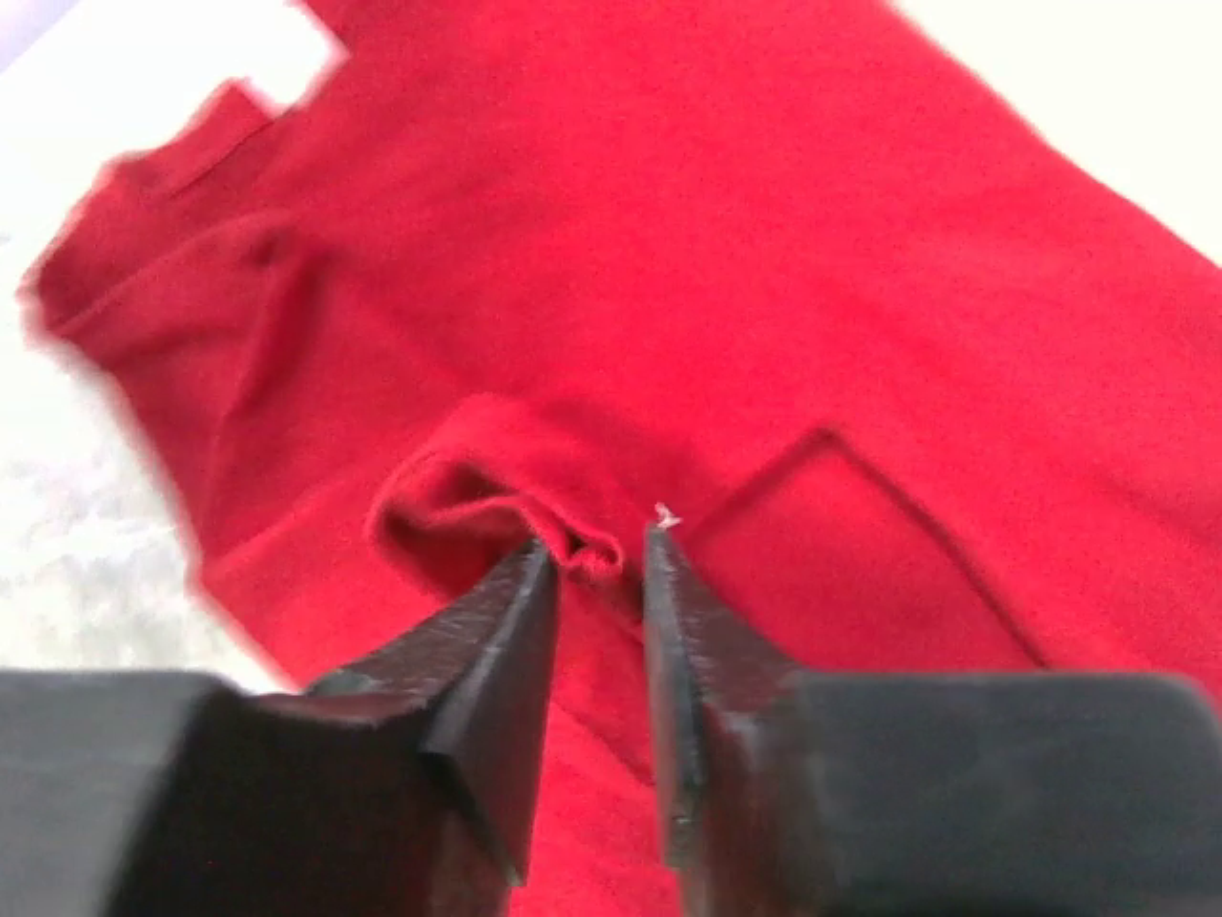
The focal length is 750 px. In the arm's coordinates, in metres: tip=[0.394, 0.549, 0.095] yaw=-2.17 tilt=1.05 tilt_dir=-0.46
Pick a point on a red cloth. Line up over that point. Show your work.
Red cloth: at (575, 266)
Going straight down, the gripper lands at: (620, 550)
Gap right in the image ~ -0.026 m
Gap up in the image ~ 0.085 m
Image right, in the arm's axes = (cos(yaw), sin(yaw)) = (cos(-2.17), sin(-2.17)) = (-0.564, -0.826)
Image up, in the arm's axes = (-sin(yaw), cos(yaw)) = (0.826, -0.564)
Move = gap right * image right + gap up * image up = -0.026 * (-0.564, -0.826) + 0.085 * (0.826, -0.564) = (0.085, -0.026) m
Goal = tip + move = (0.394, 0.549) + (0.085, -0.026) = (0.479, 0.523) m
Length of the move = sqrt(0.085**2 + (-0.026)**2) = 0.089 m
Lined up already (within 0.02 m)? 0.089 >= 0.02, so no
